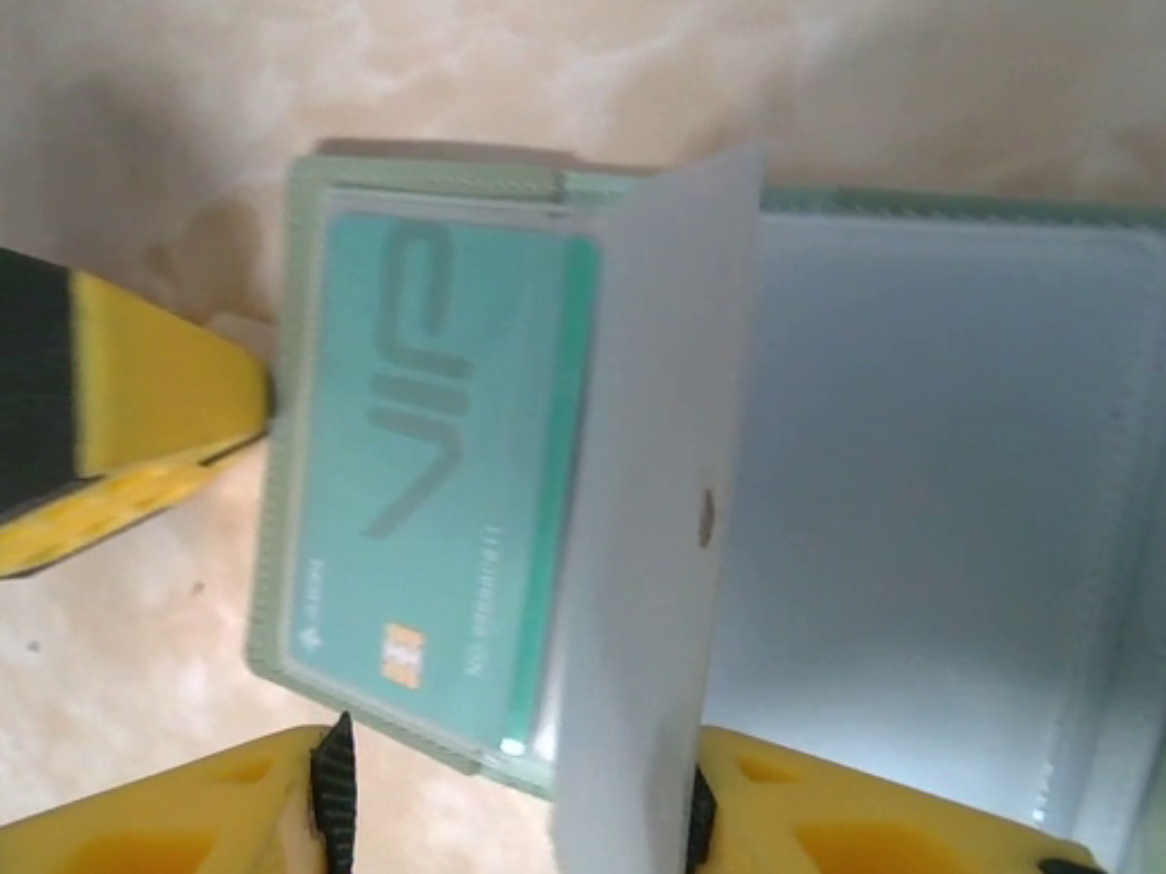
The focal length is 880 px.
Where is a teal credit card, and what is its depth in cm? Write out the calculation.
Pixel: (443, 394)
Endpoints: (397, 715), (467, 223)
Size in pixels = sqrt((467 - 397)^2 + (715 - 223)^2) = 497 px
Real size: about 8.8 cm
Depth = focal length * real size / size in pixels = 880 * 8.8 / 497 = 15.6 cm
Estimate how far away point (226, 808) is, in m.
0.072
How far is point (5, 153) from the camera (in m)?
0.229
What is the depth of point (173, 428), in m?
0.153
